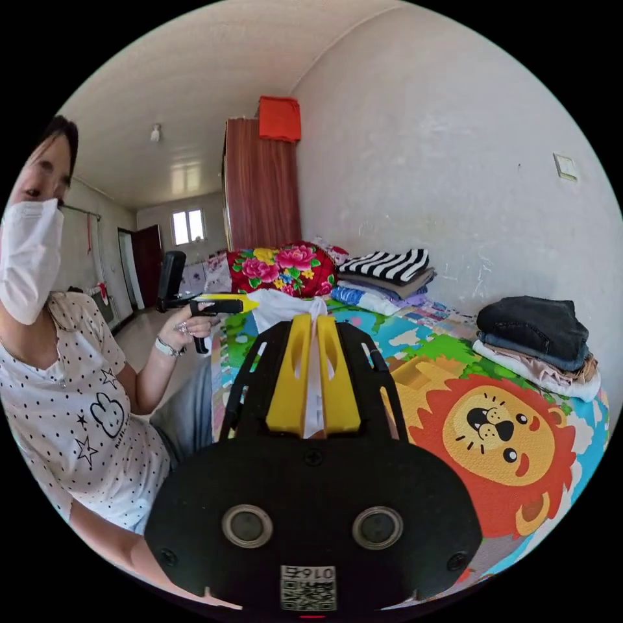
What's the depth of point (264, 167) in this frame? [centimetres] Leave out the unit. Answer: 163.4
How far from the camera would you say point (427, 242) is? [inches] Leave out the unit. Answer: 37.1
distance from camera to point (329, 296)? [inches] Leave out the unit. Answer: 50.5
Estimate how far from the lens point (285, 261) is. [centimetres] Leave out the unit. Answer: 136.7
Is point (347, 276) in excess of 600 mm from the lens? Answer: yes
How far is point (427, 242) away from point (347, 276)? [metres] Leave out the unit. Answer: 0.561
